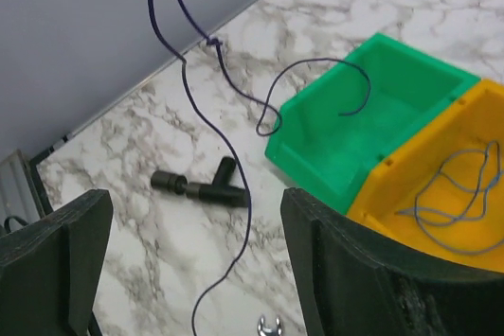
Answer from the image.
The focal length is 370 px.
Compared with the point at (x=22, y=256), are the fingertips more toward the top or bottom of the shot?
Top

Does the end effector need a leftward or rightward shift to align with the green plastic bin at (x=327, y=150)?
Right

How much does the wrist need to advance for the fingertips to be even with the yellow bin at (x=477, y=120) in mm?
160 millimeters

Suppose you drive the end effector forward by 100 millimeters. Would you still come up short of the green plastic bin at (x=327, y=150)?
Yes

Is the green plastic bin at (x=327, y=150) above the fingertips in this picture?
Yes

